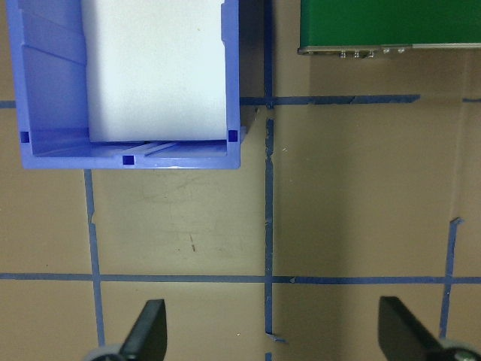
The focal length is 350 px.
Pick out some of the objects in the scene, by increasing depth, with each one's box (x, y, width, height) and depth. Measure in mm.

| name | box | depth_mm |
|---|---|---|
| blue plastic bin | [7, 0, 233, 168] | 339 |
| green box | [299, 0, 182, 53] | 349 |

